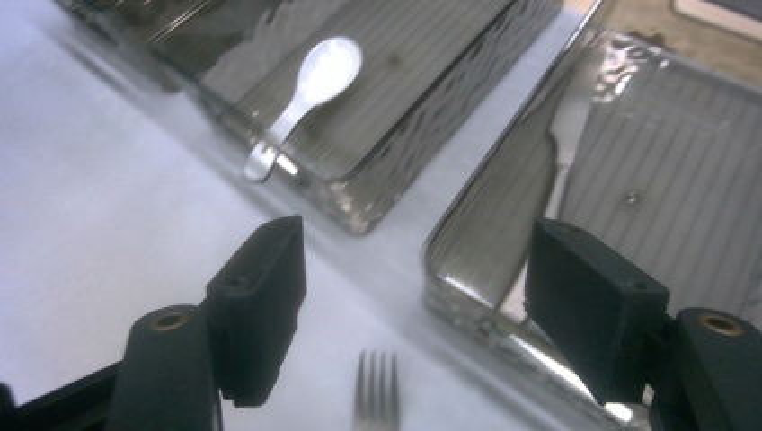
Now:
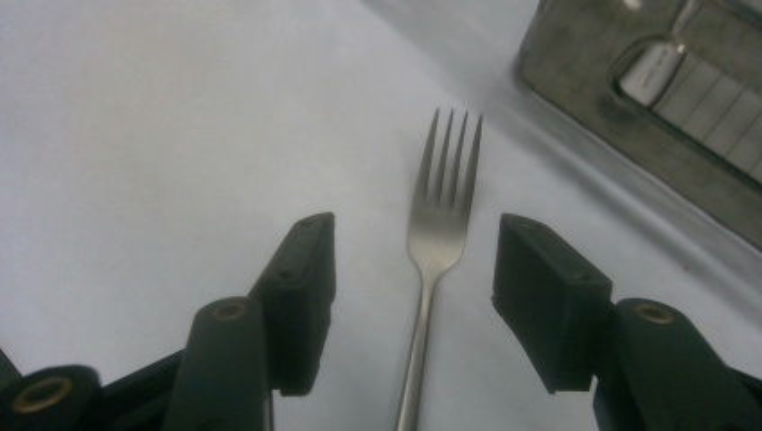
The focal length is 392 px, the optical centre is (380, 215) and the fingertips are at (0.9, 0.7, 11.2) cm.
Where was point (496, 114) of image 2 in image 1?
[414, 333]
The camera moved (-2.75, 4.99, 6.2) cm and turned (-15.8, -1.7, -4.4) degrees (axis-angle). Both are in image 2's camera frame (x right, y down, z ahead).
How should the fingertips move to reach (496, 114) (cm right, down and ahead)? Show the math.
In image 1: (414, 333)
Lens distortion: small
Corrected for the turn = (414, 333) rotated by (15.8, 1.7, 4.4) degrees = (419, 224)
Disparity in y = 224 − 114 = 110 px
Pixels from centre = 224 − 215 = 9 px
Depth = (focal length × move down − pixels from centre × move ahead) ÷ disparity = (392 × 4.99 − 9 × 6.2) ÷ 110 = (1956.08 − 55.8) ÷ 110 = 1900.28 ÷ 110 = 17.3 cm
Right of the camera = (x − centre x) × depth ÷ focal length = (496 − 380) × 17.3 ÷ 392 = 5.1 cm
Down from the camera = (y − centre y) × depth ÷ focal length = (114 − 215) × 17.3 ÷ 392 = -4.5 cm
From the fingertips = (right, down, depth) − fingertips = (5.1, -4.5, 17.3) − (0.9, 0.7, 11.2) = (4.2, -5.2, 6.1) cm
Between the fingers? no
